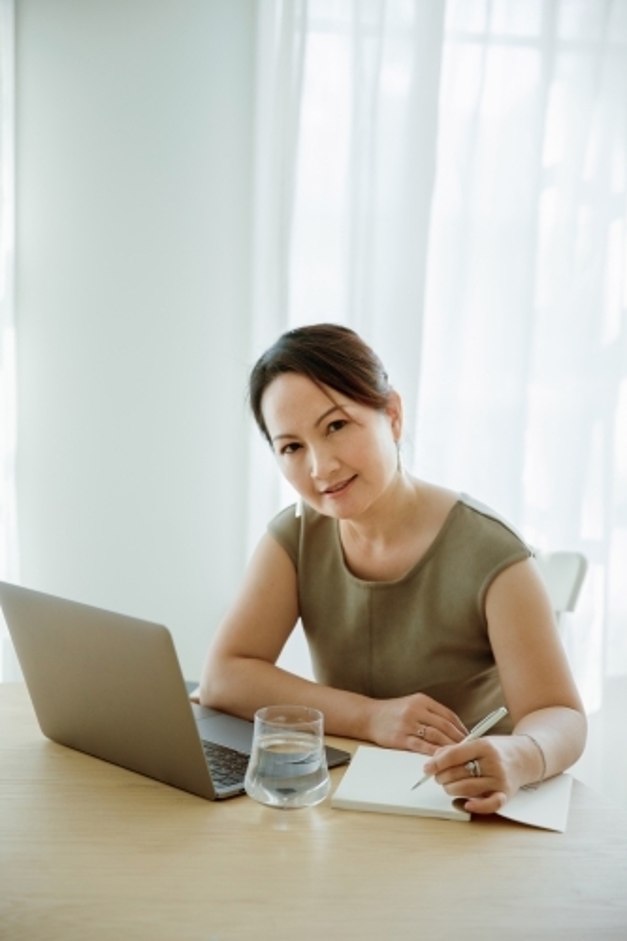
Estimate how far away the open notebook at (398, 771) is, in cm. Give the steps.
Endpoints: (341, 778), (569, 803)
True size: about 26.2 cm
Apparent size = sqrt((569 - 341)^2 + (803 - 778)^2) = 229 px
Focal length: about 1090 px
Distance from the camera = focal length * true size / apparent size = 1090 * 26.2 / 229 = 124.7 cm
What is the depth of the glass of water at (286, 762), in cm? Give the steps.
Endpoints: (286, 705), (286, 807)
True size: about 11.4 cm
Apparent size = 807 - 705 = 102 px
Distance from the camera = focal length * true size / apparent size = 1090 * 11.4 / 102 = 121.8 cm
